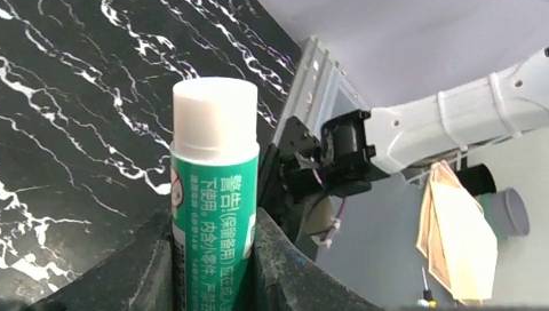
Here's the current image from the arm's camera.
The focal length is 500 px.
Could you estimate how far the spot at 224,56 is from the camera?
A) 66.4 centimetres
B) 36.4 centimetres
A) 66.4 centimetres

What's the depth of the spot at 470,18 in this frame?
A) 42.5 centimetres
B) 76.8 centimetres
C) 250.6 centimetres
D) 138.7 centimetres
B) 76.8 centimetres

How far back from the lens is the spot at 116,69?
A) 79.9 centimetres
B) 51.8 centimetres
B) 51.8 centimetres

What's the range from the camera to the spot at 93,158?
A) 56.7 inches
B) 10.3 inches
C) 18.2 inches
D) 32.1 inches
C) 18.2 inches

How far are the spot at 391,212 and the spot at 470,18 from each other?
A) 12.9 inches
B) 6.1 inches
A) 12.9 inches

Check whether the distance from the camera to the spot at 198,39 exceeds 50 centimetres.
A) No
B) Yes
B) Yes

